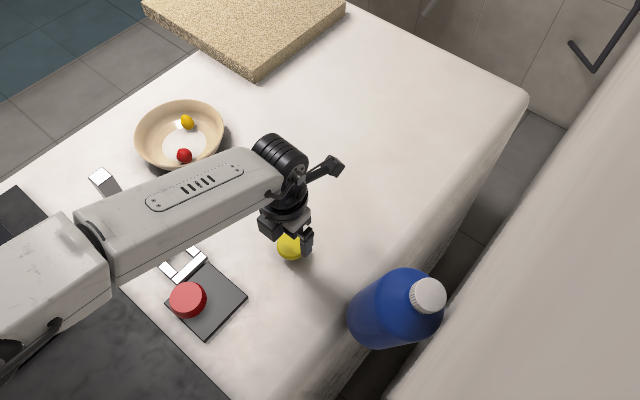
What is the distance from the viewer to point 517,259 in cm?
20.5

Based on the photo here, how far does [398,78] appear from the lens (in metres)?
1.026

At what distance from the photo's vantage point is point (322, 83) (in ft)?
3.335

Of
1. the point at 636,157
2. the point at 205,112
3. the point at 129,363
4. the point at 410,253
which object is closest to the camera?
the point at 636,157

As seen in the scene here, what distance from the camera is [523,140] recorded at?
204.1cm

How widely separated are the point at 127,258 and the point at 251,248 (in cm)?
42.9

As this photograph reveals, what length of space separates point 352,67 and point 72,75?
184.8cm

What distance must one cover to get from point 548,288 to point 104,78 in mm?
2527

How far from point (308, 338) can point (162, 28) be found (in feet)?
7.523

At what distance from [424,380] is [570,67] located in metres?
2.029

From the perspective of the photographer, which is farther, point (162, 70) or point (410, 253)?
point (162, 70)

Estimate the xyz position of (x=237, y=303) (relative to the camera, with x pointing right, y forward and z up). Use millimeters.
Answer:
(-137, 728, -172)

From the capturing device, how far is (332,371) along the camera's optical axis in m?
0.902

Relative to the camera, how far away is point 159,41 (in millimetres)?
2405

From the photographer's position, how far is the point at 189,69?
104.0cm

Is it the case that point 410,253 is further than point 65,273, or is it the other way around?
point 410,253

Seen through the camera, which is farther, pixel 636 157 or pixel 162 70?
pixel 162 70

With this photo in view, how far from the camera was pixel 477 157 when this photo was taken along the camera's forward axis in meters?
0.912

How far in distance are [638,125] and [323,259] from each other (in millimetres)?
667

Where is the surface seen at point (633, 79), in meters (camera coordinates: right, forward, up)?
(0.198, 0.276, 0.076)

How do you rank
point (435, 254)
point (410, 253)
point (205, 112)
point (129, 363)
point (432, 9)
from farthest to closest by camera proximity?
point (432, 9) > point (435, 254) > point (205, 112) > point (410, 253) > point (129, 363)

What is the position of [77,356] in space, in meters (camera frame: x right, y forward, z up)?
(-0.374, 0.675, -0.241)

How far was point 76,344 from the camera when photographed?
68.5cm
